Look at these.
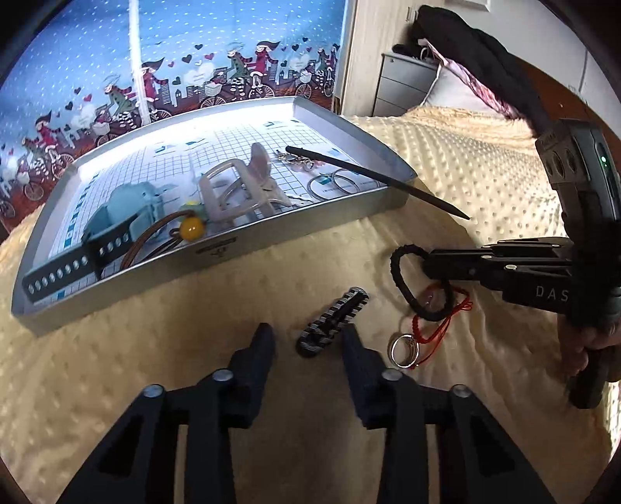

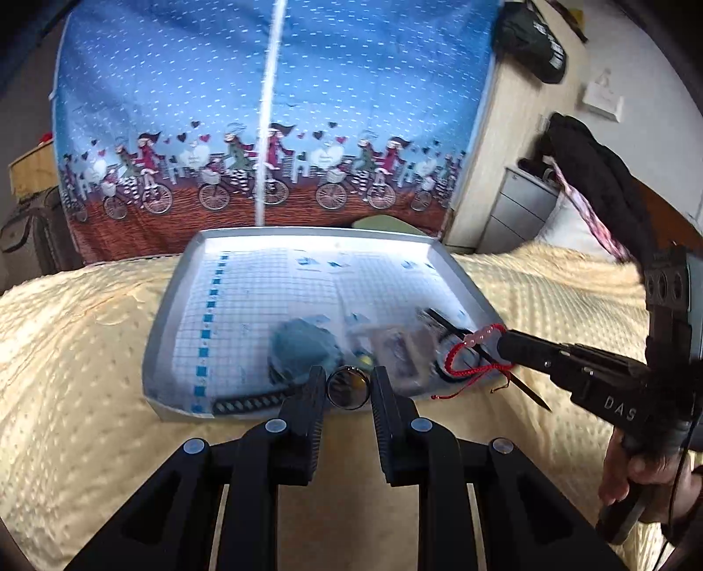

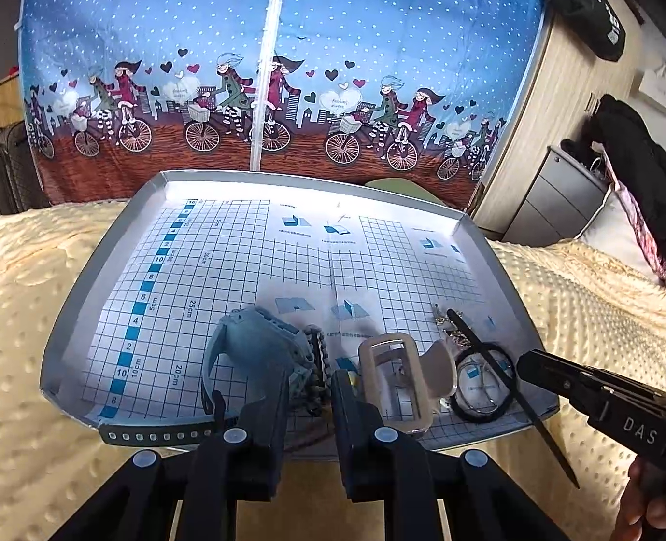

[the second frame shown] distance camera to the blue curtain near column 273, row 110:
0.563m.
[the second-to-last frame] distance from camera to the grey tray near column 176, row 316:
0.229m.
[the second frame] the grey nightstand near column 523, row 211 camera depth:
0.961m.
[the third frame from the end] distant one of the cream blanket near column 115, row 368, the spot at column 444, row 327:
The spot at column 444, row 327.
